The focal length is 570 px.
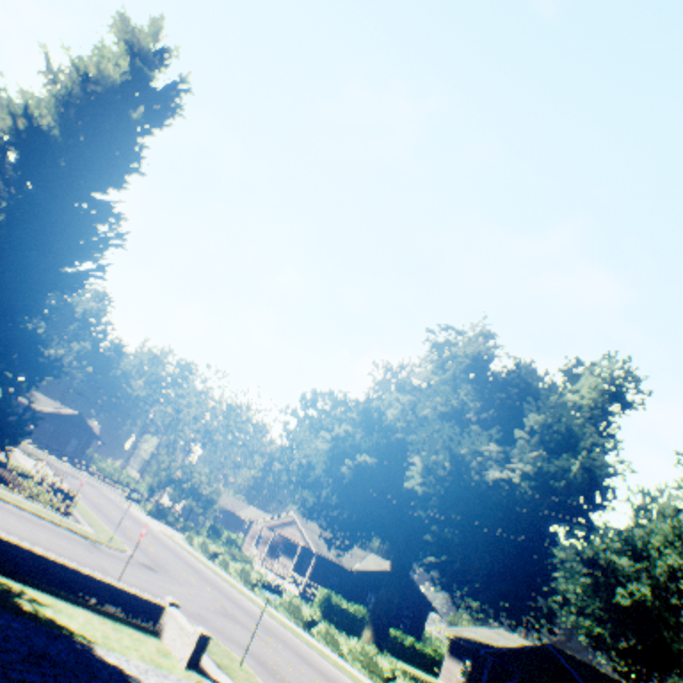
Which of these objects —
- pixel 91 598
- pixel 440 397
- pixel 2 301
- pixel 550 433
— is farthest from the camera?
pixel 440 397

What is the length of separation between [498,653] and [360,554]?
20.1 metres

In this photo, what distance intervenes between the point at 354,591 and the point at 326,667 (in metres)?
27.1

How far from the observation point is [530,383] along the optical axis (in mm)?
41838

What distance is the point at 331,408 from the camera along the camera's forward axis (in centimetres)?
4184

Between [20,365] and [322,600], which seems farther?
[322,600]

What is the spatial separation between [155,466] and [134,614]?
50.6 m

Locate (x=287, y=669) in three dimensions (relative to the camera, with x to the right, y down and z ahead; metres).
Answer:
(-2.28, 12.51, 23.92)

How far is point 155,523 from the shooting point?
56790 mm

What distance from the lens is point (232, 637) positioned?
2417cm

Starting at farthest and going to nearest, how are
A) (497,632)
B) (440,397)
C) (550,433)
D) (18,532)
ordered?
(497,632) > (440,397) > (550,433) > (18,532)

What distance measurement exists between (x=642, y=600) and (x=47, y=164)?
55842 millimetres

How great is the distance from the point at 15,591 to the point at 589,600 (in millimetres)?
52082

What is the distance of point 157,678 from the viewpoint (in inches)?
581

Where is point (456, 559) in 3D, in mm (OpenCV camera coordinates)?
(6506, 12480, 36334)

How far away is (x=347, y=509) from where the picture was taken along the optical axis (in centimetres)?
3802

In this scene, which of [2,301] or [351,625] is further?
[351,625]

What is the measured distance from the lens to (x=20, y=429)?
569 inches

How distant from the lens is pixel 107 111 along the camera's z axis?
15.1m

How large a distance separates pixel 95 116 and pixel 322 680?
23753 millimetres

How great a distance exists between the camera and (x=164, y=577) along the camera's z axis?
97.1ft

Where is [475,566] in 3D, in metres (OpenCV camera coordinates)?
(8.29, 13.96, 39.52)

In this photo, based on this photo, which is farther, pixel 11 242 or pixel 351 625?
pixel 351 625
